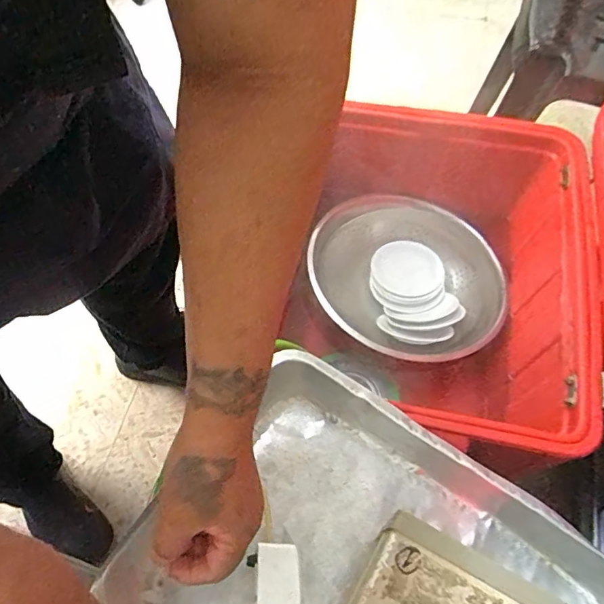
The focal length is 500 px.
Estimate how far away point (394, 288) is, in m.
0.895
